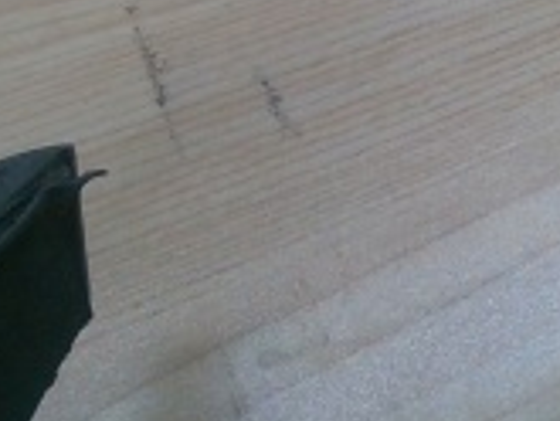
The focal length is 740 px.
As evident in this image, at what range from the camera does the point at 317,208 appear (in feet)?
0.452

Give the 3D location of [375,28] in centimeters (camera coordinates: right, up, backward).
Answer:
(2.1, 3.9, -15.5)

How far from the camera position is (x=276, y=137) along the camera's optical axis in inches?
5.72

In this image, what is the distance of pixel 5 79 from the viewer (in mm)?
158

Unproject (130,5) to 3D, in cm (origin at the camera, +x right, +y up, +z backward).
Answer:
(-3.4, 4.6, -16.4)

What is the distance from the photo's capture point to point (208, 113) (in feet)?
0.490

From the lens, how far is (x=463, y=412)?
11.9 cm

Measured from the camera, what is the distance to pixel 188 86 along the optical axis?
0.153 m

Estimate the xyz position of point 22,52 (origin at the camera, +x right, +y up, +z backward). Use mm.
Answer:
(-56, 35, -161)

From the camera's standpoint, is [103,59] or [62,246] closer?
[62,246]

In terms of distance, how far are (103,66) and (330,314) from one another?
73mm

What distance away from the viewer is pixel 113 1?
0.543ft

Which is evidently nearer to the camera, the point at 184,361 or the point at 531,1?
the point at 184,361

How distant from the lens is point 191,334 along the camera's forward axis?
129 millimetres

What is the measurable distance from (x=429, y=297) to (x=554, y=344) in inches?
0.86

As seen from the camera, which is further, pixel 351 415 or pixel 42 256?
pixel 351 415

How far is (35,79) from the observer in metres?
0.158

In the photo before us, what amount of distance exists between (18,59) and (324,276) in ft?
0.273

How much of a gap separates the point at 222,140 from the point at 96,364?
47 millimetres

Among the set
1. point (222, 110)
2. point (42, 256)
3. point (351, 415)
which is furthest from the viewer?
point (222, 110)

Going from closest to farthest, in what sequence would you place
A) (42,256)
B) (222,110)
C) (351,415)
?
(42,256), (351,415), (222,110)

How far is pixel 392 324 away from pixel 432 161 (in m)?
0.033

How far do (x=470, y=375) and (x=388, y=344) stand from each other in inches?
0.55
